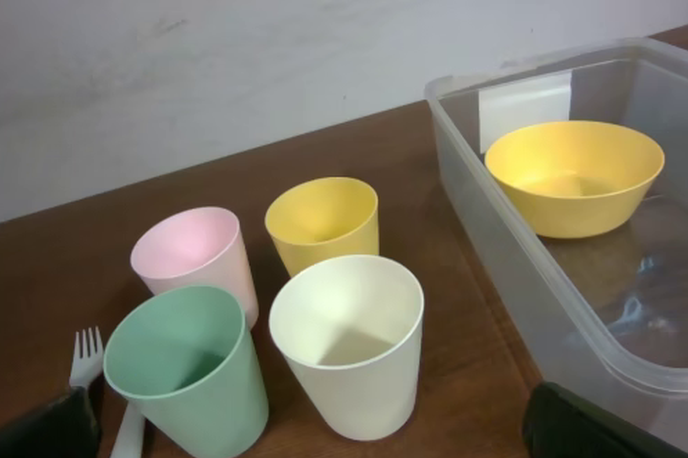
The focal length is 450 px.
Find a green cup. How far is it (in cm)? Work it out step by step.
Position in the image: (183, 372)
Edges: (136, 309), (265, 423)
Apparent span = √((265 − 136)² + (423 − 309)²) = 172 px
True span ≈ 10.1 cm
Distance = focal length × true span ÷ apparent span = 450 × 10.1 ÷ 172 = 26.4 cm
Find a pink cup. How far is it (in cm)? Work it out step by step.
Position in the image: (190, 251)
Edges: (143, 235), (249, 272)
Apparent span = √((249 − 143)² + (272 − 235)²) = 112 px
True span ≈ 8.0 cm
Distance = focal length × true span ÷ apparent span = 450 × 8.0 ÷ 112 = 32.1 cm
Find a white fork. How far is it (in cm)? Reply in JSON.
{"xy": [87, 339], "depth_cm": 37.6}
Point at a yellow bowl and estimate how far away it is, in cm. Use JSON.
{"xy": [573, 168], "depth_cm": 39.1}
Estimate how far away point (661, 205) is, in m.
0.353
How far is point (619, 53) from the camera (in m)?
0.370
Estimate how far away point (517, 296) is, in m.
0.277
